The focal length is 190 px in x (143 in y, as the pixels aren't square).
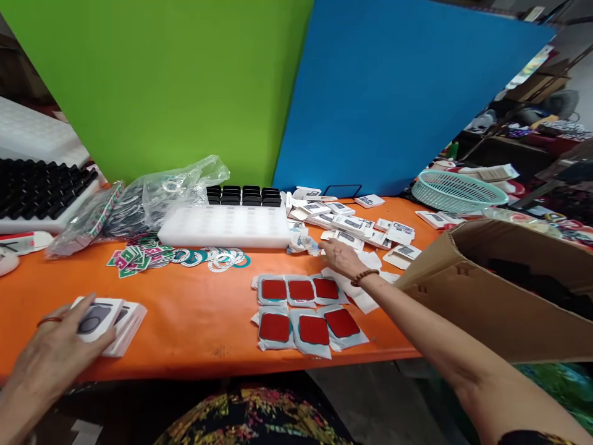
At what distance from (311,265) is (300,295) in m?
0.123

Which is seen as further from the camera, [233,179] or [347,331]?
[233,179]

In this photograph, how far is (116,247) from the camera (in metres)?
0.435

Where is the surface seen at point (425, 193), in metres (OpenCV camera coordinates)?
(0.550, -0.172, 0.996)

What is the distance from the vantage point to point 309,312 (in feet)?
1.361

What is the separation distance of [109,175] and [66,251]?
0.353m

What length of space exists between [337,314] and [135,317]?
39.0 centimetres

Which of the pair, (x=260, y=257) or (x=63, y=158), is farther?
(x=63, y=158)

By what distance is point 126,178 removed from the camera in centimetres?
55.0

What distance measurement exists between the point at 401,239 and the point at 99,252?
86.1 cm

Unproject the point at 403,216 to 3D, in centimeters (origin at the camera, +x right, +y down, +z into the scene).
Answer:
(40.0, -3.1, 86.0)

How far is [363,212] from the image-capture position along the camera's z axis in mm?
843

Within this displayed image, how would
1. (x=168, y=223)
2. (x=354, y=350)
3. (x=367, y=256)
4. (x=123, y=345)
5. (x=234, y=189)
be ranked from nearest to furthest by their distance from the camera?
(x=123, y=345)
(x=354, y=350)
(x=168, y=223)
(x=367, y=256)
(x=234, y=189)

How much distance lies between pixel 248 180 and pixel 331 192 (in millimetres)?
343

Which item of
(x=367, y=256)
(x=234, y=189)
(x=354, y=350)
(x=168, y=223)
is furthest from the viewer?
(x=234, y=189)

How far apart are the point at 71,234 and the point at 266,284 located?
0.496 metres

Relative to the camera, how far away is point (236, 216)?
1.808 feet

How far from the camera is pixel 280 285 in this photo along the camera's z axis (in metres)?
0.449

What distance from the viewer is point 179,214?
1.629 ft

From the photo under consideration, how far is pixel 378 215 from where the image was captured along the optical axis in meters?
0.836

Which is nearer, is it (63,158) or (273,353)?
(273,353)

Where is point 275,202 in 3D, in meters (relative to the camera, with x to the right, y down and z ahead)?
(-0.071, -0.085, 0.619)

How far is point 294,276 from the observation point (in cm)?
48.2
